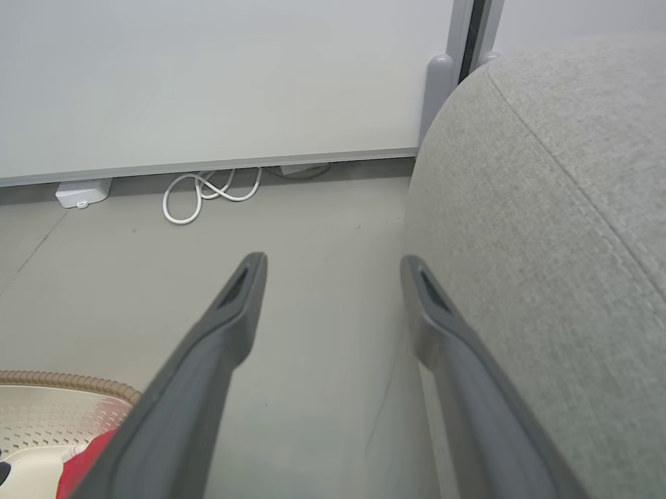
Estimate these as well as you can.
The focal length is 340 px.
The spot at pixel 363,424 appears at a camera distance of 39 cm.
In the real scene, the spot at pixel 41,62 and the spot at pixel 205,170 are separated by 29 cm, point to point.
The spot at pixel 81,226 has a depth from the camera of 65 cm.
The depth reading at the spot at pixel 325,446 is 38 cm.
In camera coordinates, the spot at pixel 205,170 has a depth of 65 cm.
